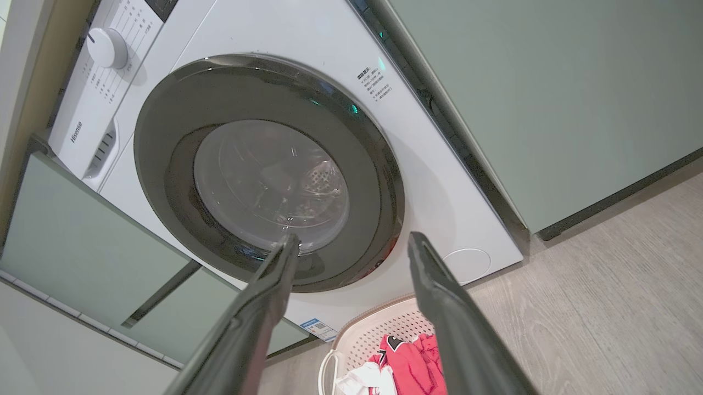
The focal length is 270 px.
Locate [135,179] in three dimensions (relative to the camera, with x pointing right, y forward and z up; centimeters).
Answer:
(-41.2, 50.8, 3.8)

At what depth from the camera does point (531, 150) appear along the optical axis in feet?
1.470

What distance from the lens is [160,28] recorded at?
0.365 m

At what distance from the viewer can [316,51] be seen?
1.229ft

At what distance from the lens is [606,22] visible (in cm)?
34.3

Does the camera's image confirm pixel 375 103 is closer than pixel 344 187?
Yes

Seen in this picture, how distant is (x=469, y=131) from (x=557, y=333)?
0.401 metres

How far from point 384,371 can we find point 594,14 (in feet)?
2.305

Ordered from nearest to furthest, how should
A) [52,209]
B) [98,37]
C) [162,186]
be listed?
[98,37], [162,186], [52,209]

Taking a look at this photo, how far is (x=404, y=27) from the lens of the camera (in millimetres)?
360

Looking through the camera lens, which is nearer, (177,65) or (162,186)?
(177,65)

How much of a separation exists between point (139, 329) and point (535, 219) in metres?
1.153

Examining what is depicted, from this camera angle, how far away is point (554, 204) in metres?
0.506

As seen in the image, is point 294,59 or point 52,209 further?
point 52,209

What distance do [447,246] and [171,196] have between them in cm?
56.3

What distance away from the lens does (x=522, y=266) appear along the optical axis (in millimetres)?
609

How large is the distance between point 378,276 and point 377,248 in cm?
13.7

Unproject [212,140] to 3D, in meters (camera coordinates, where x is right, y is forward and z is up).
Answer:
(-0.244, 0.473, 0.103)

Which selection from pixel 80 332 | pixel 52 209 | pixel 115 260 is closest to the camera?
pixel 52 209

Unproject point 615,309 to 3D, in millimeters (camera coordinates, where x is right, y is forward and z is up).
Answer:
(457, 440, -191)

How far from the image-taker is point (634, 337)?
399mm

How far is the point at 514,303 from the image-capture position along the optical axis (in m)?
0.563

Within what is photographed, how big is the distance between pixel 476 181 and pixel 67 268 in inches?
40.44
